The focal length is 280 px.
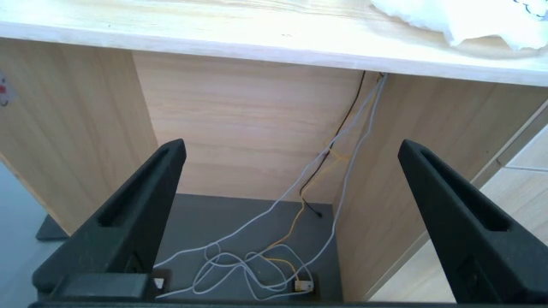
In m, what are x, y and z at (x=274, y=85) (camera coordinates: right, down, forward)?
(0.005, -0.227, 0.887)

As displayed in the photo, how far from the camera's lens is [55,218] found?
23.11 inches

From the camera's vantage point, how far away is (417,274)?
697mm

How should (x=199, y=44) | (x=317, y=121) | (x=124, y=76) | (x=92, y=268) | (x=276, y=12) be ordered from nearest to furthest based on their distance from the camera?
(x=92, y=268), (x=199, y=44), (x=276, y=12), (x=124, y=76), (x=317, y=121)

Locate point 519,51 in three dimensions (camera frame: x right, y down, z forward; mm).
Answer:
(277, -120, 322)

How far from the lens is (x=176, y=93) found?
3.024 feet

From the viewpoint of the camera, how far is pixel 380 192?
0.812m

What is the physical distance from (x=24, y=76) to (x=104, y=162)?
285mm

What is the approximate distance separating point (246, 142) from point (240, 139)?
0.081 feet

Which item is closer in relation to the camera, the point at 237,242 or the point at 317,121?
the point at 317,121

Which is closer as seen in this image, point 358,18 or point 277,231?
point 358,18

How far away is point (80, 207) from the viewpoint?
2.132 feet

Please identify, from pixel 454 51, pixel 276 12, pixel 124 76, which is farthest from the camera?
pixel 124 76

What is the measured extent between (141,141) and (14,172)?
0.464 m

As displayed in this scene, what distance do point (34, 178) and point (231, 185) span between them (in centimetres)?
76.8

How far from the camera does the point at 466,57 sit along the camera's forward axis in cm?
30.5

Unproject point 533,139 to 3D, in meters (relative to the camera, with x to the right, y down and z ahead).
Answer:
(0.340, -0.026, 0.374)

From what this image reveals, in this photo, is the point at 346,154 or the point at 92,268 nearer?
the point at 92,268

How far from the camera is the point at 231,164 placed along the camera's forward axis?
1147 mm

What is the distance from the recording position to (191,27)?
0.295m

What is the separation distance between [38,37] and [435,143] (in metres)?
0.639

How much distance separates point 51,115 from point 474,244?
69.0 cm

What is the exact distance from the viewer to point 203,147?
1090 mm
